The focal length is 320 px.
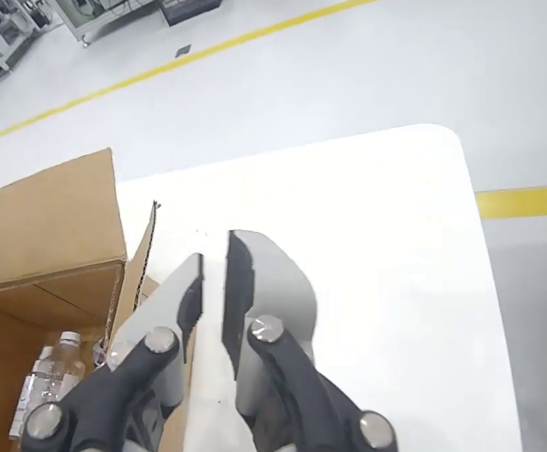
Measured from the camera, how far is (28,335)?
41.9cm

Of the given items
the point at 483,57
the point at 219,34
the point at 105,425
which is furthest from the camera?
the point at 219,34

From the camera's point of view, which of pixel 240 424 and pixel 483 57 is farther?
pixel 483 57

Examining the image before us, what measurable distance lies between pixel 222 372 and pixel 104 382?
13.65 inches

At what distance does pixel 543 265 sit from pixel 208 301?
3.211ft

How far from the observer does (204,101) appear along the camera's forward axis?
1.917 m

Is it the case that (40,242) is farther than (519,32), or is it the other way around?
(519,32)

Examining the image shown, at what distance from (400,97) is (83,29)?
3327mm

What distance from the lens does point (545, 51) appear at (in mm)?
1403

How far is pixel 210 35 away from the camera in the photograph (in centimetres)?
240.3

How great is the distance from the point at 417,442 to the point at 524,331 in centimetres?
77.9

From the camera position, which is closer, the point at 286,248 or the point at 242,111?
the point at 286,248

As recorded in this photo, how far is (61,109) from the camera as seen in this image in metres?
2.600

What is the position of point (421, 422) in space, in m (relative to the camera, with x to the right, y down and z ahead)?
(0.138, 0.182, 0.297)

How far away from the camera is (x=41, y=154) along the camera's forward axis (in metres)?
2.258

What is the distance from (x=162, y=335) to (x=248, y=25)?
2616mm

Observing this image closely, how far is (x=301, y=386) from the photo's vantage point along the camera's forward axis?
2.86 inches

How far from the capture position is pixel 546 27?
1.477m

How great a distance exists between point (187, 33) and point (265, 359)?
9.842ft

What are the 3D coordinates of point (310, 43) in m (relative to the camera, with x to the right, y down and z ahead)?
(0.197, -1.031, 1.922)

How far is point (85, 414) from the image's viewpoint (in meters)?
0.058

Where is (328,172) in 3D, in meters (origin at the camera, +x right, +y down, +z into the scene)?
(0.078, -0.080, 0.507)

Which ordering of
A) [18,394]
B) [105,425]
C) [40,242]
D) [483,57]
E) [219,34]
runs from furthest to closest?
[219,34] → [483,57] → [18,394] → [40,242] → [105,425]
